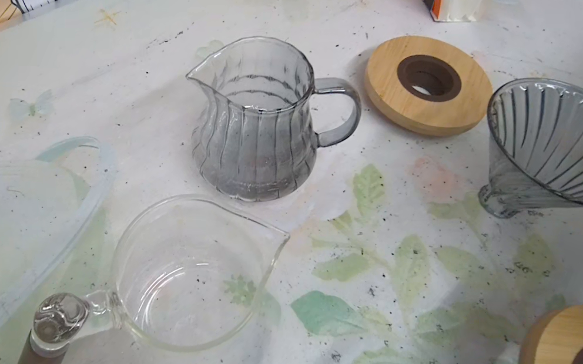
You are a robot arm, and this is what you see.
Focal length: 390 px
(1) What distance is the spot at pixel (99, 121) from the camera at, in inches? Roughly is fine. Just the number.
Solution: 14
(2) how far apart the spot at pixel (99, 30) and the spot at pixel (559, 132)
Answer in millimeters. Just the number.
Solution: 454
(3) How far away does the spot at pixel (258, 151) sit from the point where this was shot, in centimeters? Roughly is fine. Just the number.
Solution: 30
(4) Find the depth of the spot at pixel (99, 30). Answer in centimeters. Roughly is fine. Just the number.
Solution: 43
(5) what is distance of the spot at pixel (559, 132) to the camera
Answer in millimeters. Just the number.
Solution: 350
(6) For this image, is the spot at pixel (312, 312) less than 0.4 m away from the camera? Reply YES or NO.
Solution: YES
